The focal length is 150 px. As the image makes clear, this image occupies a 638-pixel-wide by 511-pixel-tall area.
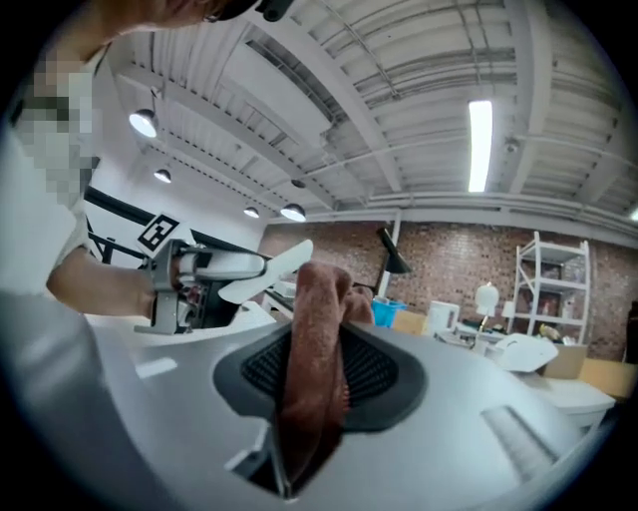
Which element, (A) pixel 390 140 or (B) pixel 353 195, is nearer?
(A) pixel 390 140

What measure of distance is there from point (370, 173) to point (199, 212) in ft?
16.903

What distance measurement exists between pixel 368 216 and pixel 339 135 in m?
1.822

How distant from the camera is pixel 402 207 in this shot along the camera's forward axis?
280.7 cm

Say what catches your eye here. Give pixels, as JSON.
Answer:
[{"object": "cloth", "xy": [314, 360]}]

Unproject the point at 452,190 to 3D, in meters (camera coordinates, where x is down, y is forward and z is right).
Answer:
(-1.083, 2.132, 2.399)

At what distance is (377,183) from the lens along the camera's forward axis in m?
2.791

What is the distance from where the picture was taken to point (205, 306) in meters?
0.158

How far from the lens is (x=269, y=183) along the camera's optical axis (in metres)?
4.114

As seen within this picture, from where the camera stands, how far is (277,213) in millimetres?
5451

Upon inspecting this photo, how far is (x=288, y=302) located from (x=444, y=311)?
3.231 ft

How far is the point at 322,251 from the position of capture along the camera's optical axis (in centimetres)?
392.7

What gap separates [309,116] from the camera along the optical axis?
4.930ft

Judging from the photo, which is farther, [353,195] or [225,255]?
[353,195]

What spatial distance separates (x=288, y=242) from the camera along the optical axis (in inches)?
199.85

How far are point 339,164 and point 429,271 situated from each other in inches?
88.76

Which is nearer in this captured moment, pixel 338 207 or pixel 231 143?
pixel 231 143

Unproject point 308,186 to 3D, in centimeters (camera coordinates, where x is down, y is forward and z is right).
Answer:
(-148.0, 336.5, -29.5)
